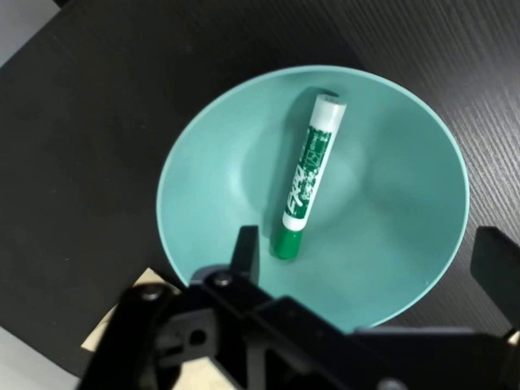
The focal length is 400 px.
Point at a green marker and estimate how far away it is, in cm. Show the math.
Location: (312, 168)
Endpoints: (295, 173), (320, 181)
Span in pixels = √((320 − 295)² + (181 − 173)²) = 26 px
Physical span ≈ 1.6 cm
Distance = focal length × physical span / span in pixels = 400 × 1.6 / 26 = 24.6 cm
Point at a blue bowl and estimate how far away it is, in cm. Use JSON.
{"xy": [401, 174], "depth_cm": 25.5}
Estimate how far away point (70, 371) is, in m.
0.361
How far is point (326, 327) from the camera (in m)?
0.089
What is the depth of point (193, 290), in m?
0.118
